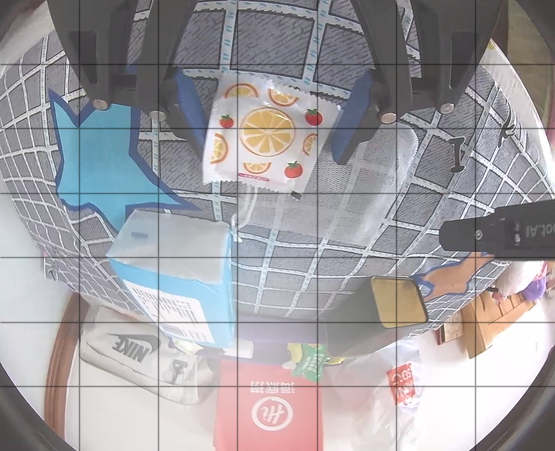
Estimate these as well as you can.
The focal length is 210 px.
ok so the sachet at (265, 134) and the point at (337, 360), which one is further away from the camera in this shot The point at (337, 360)
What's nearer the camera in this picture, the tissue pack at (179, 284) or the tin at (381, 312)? The tissue pack
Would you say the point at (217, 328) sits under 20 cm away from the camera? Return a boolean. True
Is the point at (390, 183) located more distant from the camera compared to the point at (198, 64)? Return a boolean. True
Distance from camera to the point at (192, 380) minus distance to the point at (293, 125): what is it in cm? 22.8 cm
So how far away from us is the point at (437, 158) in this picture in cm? 11.3 cm
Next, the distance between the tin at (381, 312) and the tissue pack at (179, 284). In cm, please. 17.8 cm
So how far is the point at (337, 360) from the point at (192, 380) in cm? 31.0 cm
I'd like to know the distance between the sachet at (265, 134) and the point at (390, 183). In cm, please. 8.9 cm
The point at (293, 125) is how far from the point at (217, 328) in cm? 16.7 cm
